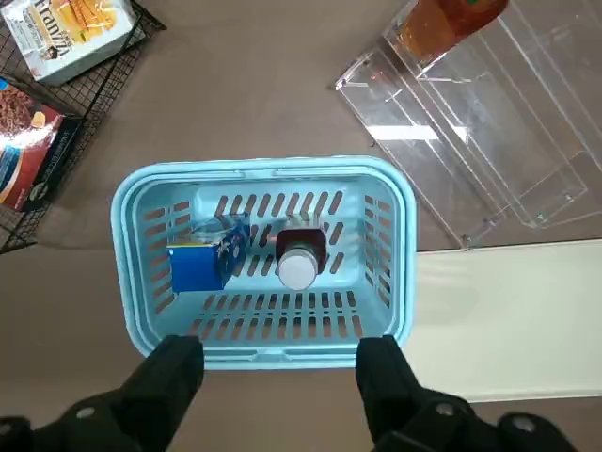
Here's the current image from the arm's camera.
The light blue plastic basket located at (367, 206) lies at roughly 52 cm from the camera.
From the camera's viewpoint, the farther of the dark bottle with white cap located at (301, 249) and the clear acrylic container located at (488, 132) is the clear acrylic container.
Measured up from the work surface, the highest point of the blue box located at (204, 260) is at 18 cm.
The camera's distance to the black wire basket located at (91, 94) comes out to 53 cm.
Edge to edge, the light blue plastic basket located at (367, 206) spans 32 cm.
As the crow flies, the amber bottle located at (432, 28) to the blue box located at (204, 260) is 33 cm.
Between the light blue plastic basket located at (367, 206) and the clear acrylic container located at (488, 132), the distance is 21 cm.
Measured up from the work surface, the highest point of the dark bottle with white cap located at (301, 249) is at 20 cm.
